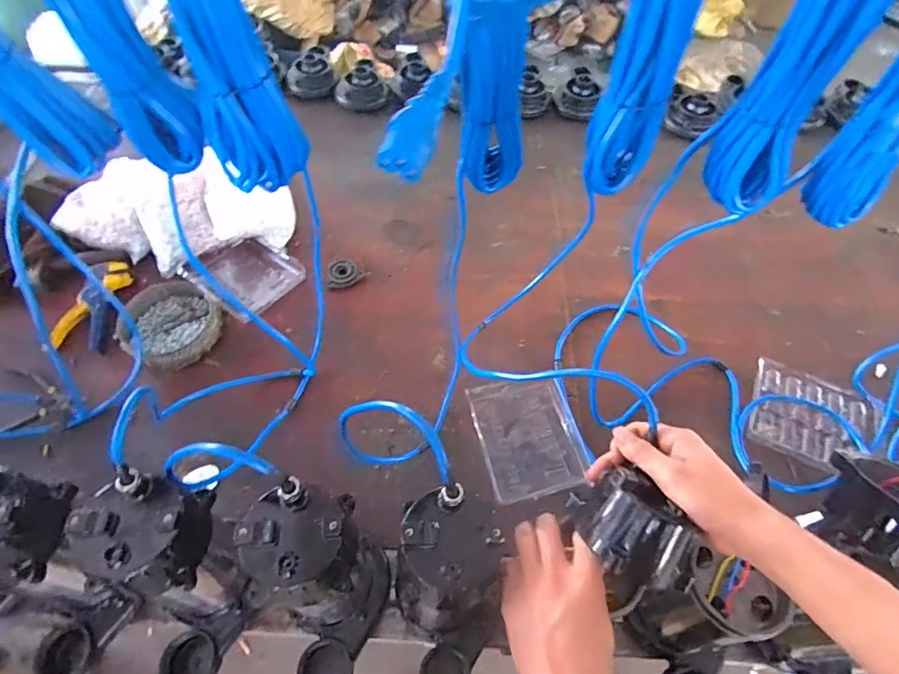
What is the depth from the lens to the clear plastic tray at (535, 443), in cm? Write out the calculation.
Edges: (501, 381), (536, 499)
Real span across the line of sight ≈ 17.5 cm
Span in pixels = √((536 − 501)² + (499 − 381)²) = 123 px
Focal length ≈ 490 px
Distance from the camera = focal length × real span ÷ span in pixels = 490 × 17.5 ÷ 123 = 69.7 cm
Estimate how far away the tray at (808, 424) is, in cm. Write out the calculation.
Edges: (753, 386), (875, 433)
Real span across the line of sight ≈ 19.2 cm
Span in pixels = √((875 − 753)² + (433 − 386)²) = 131 px
Distance from the camera = focal length × real span ÷ span in pixels = 490 × 19.2 ÷ 131 = 71.8 cm
